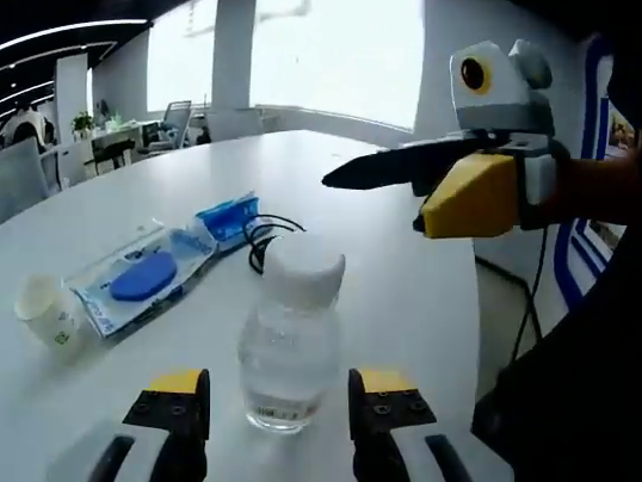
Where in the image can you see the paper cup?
[47, 310]

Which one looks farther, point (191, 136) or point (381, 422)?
point (191, 136)

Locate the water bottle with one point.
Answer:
[290, 337]

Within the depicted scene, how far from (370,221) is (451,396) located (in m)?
0.396

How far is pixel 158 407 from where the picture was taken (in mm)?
58

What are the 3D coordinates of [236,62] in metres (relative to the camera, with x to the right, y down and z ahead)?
(-0.903, -2.105, 2.312)

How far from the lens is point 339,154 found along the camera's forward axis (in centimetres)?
107.5

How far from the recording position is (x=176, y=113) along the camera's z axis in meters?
2.265

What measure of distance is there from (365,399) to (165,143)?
9.496ft

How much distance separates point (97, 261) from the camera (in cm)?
32.0

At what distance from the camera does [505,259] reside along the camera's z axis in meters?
1.784

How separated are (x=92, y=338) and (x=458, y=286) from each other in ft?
1.856

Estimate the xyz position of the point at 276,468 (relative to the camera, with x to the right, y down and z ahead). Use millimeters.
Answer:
(-31, 195, 150)

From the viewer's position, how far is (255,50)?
2.188m

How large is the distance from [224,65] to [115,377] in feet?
10.875

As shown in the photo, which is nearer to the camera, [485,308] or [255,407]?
[255,407]

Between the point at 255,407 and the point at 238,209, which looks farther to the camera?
the point at 238,209

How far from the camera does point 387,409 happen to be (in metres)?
0.069

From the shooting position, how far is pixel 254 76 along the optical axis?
92.72 inches
